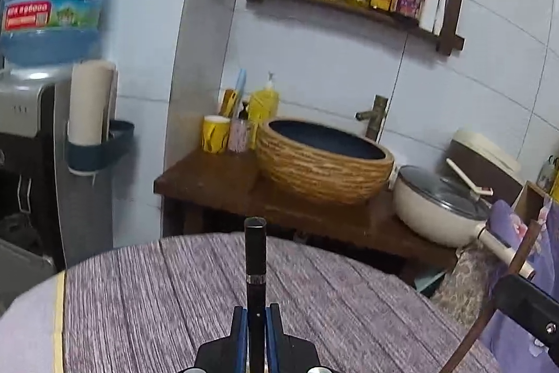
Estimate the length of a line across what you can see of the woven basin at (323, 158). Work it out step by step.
True size ≈ 34.9 cm
Edges: (255, 142), (385, 185)
Apparent size = √((385 - 255)² + (185 - 142)²) = 137 px
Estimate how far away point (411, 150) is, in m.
1.032
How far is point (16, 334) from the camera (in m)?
0.303
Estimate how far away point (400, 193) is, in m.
0.751
